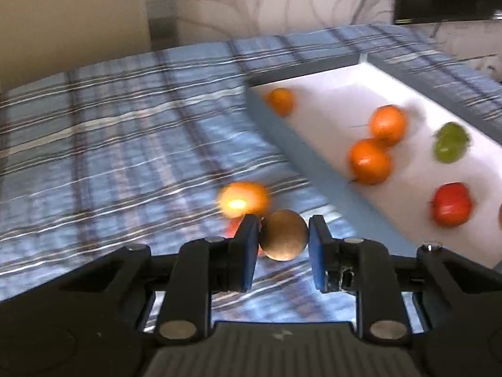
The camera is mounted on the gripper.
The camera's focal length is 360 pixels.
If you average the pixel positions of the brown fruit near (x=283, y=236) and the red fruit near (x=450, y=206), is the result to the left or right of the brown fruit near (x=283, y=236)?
Right.
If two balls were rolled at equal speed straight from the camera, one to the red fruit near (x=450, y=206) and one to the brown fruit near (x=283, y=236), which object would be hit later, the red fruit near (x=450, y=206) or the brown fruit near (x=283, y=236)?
The red fruit.
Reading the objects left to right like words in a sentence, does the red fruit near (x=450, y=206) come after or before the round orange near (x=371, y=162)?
After.
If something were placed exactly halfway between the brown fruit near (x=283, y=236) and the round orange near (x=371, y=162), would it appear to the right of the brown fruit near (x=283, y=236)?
Yes.
